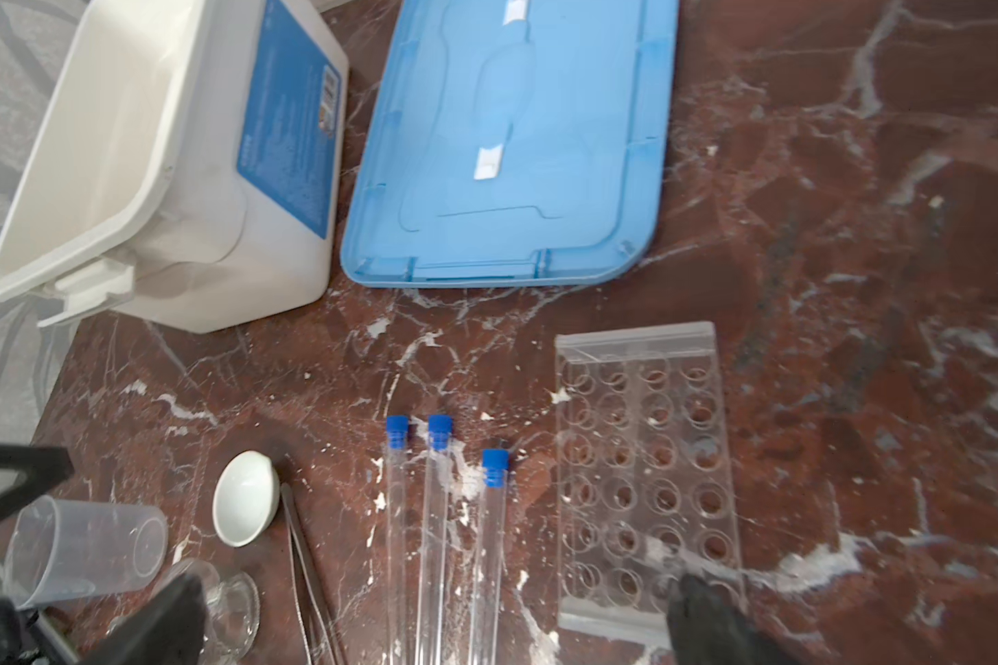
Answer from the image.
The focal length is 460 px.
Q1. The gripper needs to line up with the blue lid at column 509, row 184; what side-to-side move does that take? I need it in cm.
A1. right by 6.2 centimeters

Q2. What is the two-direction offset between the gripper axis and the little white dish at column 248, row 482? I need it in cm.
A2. left by 14.2 centimeters and down by 18.3 centimeters

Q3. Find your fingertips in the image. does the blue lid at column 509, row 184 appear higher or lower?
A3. higher

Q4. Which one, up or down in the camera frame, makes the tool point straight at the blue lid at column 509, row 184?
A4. up

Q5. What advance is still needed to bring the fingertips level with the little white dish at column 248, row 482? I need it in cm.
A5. 22.2 centimeters

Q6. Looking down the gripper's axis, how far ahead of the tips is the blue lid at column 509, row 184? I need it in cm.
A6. 28.8 centimeters

